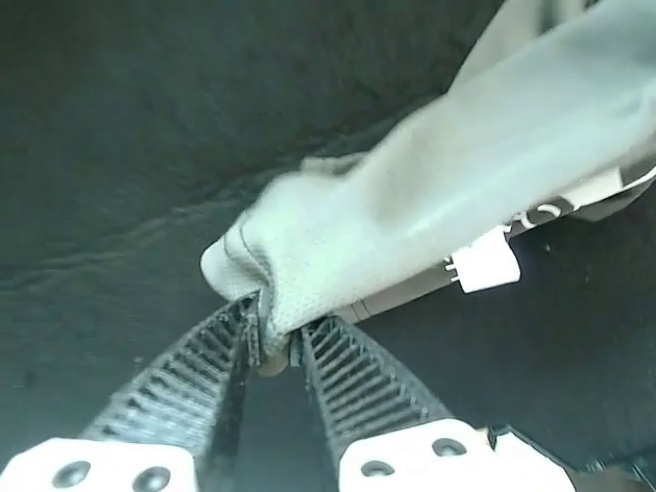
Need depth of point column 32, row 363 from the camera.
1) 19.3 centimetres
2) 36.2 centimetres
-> 2)
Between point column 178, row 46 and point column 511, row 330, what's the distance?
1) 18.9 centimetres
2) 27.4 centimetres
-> 2)
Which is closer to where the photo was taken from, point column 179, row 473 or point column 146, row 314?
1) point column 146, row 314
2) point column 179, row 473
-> 2)
